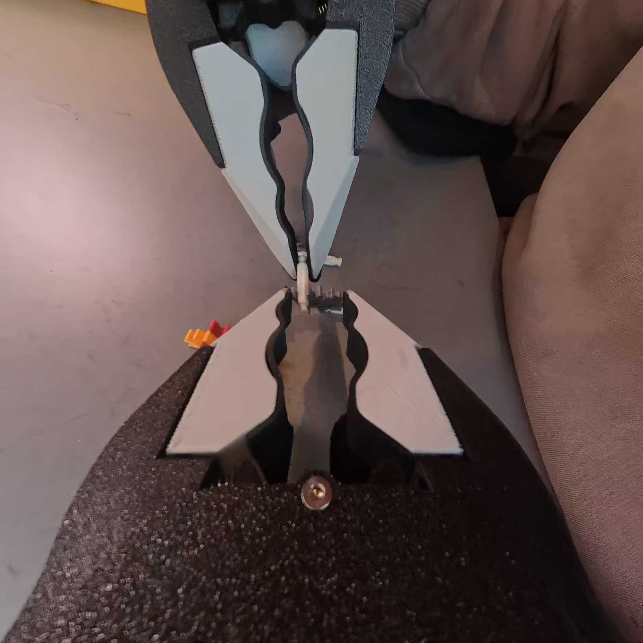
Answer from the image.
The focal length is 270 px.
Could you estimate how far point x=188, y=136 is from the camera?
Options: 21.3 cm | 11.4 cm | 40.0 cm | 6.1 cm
21.3 cm
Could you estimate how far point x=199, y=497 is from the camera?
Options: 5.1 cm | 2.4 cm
5.1 cm
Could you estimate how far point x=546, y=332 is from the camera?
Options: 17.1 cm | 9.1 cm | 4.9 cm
17.1 cm
